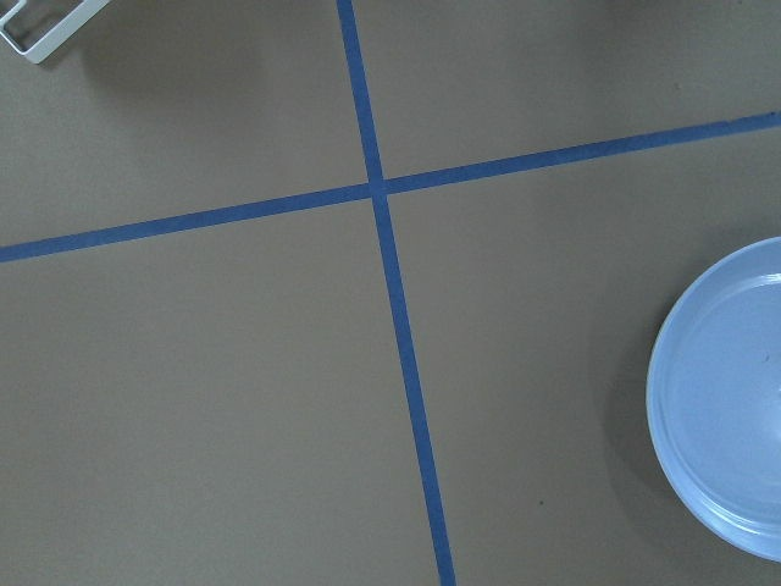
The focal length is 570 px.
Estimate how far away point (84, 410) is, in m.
0.357
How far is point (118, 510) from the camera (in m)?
0.357
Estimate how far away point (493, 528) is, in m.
0.361
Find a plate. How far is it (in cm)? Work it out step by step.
Location: (732, 404)
Opposite edges: (713, 265), (713, 531)
Size in the image = 531 − 265 = 266 px
Physical size ≈ 16.4 cm
Depth = focal length × physical size ÷ size in the image = 570 × 16.4 ÷ 266 = 35.1 cm
